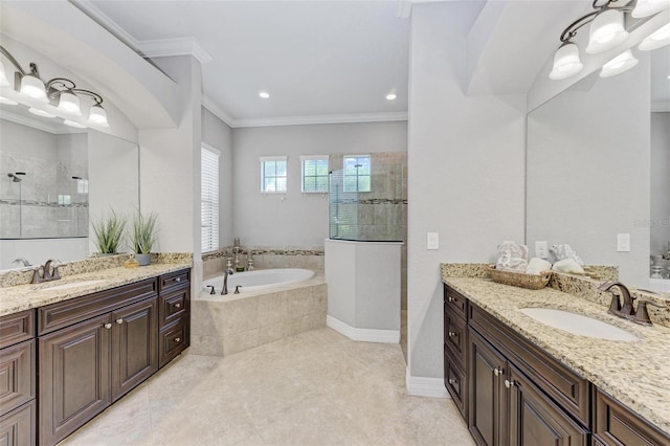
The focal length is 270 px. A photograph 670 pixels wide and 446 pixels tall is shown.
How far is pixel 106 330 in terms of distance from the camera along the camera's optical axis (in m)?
1.82

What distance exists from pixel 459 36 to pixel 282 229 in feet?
11.1

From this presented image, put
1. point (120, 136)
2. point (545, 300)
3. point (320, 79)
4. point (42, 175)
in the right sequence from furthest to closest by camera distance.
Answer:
point (320, 79), point (120, 136), point (42, 175), point (545, 300)

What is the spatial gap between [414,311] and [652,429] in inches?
58.7

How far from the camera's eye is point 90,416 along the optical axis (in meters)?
1.71

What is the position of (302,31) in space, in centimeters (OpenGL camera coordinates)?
(-29, 166, -237)

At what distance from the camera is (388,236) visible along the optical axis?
3463 mm

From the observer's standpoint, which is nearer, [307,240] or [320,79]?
[320,79]

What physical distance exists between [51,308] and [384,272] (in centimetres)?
267

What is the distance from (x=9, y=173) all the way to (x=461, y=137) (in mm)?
3134

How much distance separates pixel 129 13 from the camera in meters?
2.19

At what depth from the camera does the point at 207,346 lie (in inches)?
106

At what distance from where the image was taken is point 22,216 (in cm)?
188

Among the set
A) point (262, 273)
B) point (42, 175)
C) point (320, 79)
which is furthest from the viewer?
point (262, 273)

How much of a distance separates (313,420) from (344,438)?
9.8 inches

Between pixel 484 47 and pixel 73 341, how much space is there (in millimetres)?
3047

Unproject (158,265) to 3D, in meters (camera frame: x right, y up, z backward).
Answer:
(-1.68, -0.40, -2.60)

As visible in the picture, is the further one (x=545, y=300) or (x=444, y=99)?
(x=444, y=99)

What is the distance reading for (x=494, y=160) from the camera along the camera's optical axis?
201 centimetres

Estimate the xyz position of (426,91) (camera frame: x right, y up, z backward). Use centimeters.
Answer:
(69, 99, -206)

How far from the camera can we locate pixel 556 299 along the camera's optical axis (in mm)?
1450

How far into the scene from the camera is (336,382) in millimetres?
2232

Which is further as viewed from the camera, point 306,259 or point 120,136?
point 306,259
